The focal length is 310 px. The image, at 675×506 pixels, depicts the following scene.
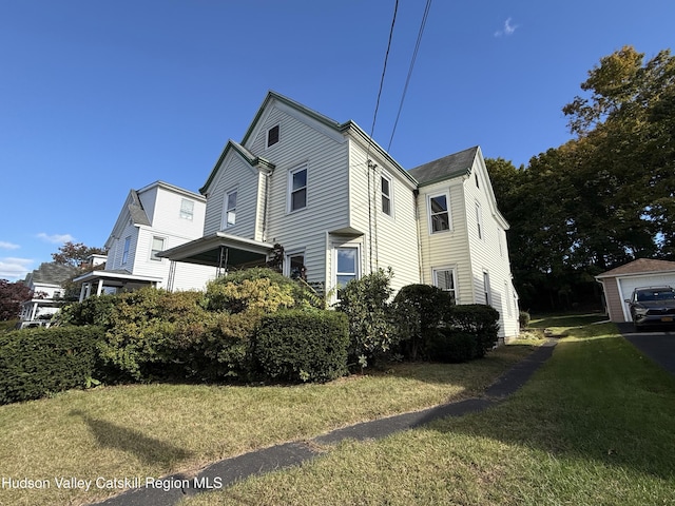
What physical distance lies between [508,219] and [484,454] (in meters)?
37.6

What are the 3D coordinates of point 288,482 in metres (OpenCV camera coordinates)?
(-0.42, 1.97, 2.69)

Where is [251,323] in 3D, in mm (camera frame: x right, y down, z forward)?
(-1672, 1364, 6102)

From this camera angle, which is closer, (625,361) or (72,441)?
(72,441)

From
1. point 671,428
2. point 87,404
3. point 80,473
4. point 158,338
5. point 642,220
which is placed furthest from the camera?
point 642,220

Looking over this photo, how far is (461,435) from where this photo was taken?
3553mm

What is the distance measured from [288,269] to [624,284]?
861 inches

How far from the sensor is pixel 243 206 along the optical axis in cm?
1259

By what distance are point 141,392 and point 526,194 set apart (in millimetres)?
37688

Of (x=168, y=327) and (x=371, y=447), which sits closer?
(x=371, y=447)

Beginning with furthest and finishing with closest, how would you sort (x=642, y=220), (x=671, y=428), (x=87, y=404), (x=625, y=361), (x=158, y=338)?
(x=642, y=220), (x=625, y=361), (x=158, y=338), (x=87, y=404), (x=671, y=428)

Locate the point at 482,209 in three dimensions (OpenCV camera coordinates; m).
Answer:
(7.07, -2.13, 15.29)

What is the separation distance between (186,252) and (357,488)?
10588 mm

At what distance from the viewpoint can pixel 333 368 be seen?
627 centimetres

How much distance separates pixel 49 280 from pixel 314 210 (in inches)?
1400

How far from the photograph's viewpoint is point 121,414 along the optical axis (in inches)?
179

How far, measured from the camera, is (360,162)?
34.9ft

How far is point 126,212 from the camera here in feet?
74.8

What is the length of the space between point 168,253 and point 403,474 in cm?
1138

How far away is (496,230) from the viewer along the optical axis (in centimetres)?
1769

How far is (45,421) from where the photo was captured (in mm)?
4387

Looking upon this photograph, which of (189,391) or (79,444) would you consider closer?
(79,444)

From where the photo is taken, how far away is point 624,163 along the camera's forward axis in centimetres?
2361
